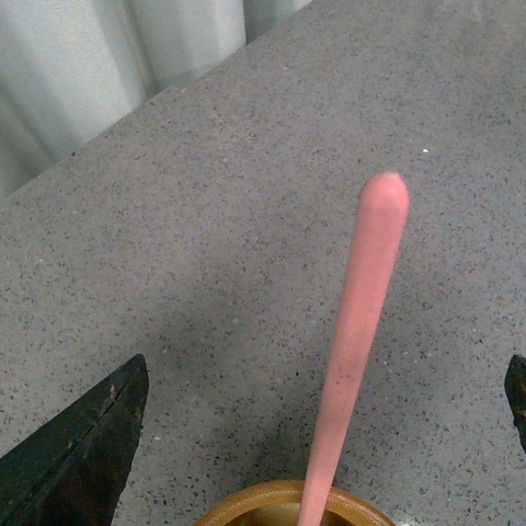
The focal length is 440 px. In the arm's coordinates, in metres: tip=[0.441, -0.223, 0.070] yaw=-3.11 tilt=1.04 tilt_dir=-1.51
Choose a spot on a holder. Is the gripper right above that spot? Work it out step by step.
Holder: at (249, 505)
Going straight down, the gripper lands at: (314, 365)
Offset right in the picture ≈ -0.020 m
Offset up in the picture ≈ -0.027 m
Picture right, in the arm's axes = (cos(yaw), sin(yaw)) = (cos(-3.11), sin(-3.11)) = (-1.000, -0.032)
Picture up, in the arm's axes = (-sin(yaw), cos(yaw)) = (0.032, -1.000)
Move = offset right × picture right + offset up × picture up = -0.020 × (-1.000, -0.032) + (-0.027) × (0.032, -1.000) = (0.019, 0.028) m
Target = tip + move = (0.441, -0.223) + (0.019, 0.028) = (0.460, -0.195) m
Length of the move = √(0.019² + 0.028²) = 0.034 m
Lined up (within 0.02 m)? 0.034 ≥ 0.02, so no
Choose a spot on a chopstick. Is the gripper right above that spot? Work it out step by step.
Chopstick: at (359, 318)
Going straight down, the gripper lands at: (314, 365)
Offset right in the picture ≈ 0.007 m
Offset up in the picture ≈ 0.003 m
Picture right, in the arm's axes = (cos(yaw), sin(yaw)) = (cos(-3.11), sin(-3.11)) = (-1.000, -0.032)
Picture up, in the arm's axes = (-sin(yaw), cos(yaw)) = (0.032, -1.000)
Move = offset right × picture right + offset up × picture up = 0.007 × (-1.000, -0.032) + 0.003 × (0.032, -1.000) = (-0.007, -0.003) m
Target = tip + move = (0.441, -0.223) + (-0.007, -0.003) = (0.434, -0.226) m
Length of the move = √((-0.007)² + (-0.003)²) = 0.008 m
Lined up (within 0.02 m)? 0.008 < 0.02, so yes
